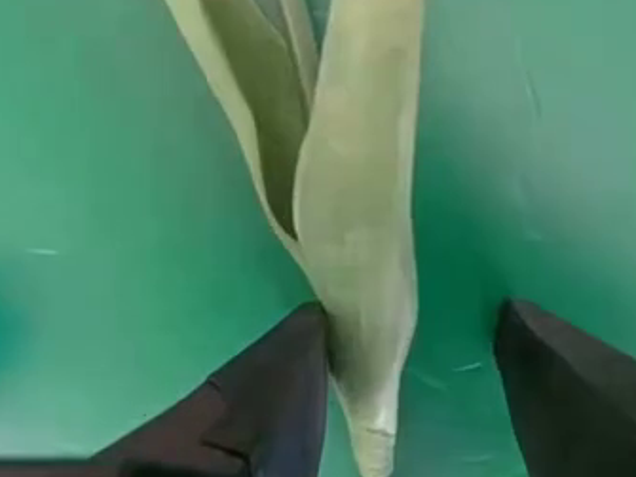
<question>Tell me: the point at 327,151 or the point at 627,422, which is nearer the camera?</question>
<answer>point at 627,422</answer>
<question>Tell me: the pale green leaf @ 357,341 or the point at 300,453, which is nearer the camera?</question>
<answer>point at 300,453</answer>
<question>Please estimate how far the pale green leaf @ 357,341 lies from the point at 572,92. I need it in inches. Leave out the unit.</question>
<answer>2.3</answer>
